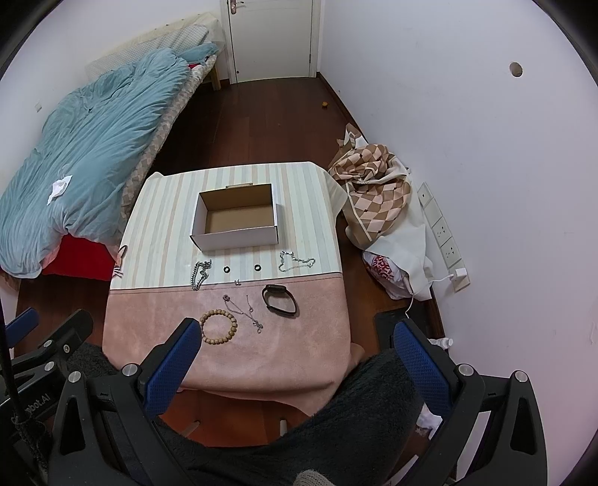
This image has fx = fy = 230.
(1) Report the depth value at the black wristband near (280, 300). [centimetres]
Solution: About 45.6 cm.
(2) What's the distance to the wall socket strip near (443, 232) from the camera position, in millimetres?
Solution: Looks like 742 mm.
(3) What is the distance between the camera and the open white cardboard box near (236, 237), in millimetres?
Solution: Roughly 468 mm from the viewpoint.
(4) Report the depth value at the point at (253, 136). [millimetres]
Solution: 1423 mm from the camera.
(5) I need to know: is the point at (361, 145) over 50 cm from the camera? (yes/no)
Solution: yes
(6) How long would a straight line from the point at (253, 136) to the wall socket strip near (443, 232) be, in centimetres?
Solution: Best guess: 131.1 cm.
